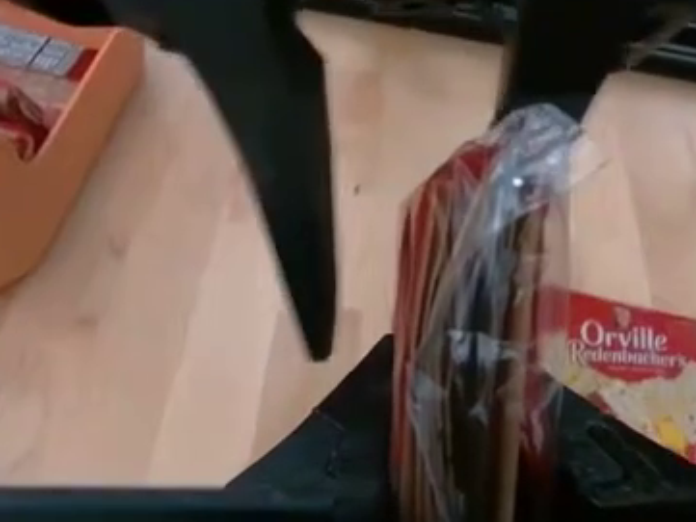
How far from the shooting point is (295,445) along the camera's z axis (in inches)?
2.64

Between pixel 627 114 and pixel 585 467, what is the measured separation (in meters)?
0.505

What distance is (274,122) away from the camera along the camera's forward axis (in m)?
0.120

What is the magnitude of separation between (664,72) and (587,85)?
19.87 inches

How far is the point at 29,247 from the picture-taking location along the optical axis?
13.20 inches

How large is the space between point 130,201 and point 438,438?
14.21 inches

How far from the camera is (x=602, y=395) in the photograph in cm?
33.3

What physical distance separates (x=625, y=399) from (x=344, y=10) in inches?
14.86

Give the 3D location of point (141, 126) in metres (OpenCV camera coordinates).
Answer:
(-0.139, -0.091, 0.430)

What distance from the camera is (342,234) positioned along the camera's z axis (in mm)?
395

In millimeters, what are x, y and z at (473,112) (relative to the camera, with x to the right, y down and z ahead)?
(97, -114, 477)

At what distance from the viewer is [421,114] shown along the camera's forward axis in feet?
1.539

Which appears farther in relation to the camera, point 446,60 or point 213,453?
point 446,60

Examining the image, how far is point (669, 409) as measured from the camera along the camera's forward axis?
334 millimetres

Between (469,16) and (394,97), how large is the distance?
0.370 feet

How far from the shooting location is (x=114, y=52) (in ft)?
1.235

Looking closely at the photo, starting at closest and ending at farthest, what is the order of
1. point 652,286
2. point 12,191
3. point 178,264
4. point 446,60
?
point 12,191
point 178,264
point 652,286
point 446,60

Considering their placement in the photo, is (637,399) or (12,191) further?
(637,399)

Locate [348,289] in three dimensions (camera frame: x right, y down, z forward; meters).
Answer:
(0.001, 0.017, 0.371)

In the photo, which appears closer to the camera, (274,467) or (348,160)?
(274,467)

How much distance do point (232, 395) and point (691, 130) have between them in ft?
1.387

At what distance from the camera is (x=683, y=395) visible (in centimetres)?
34.1

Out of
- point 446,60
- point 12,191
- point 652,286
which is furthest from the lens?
point 446,60
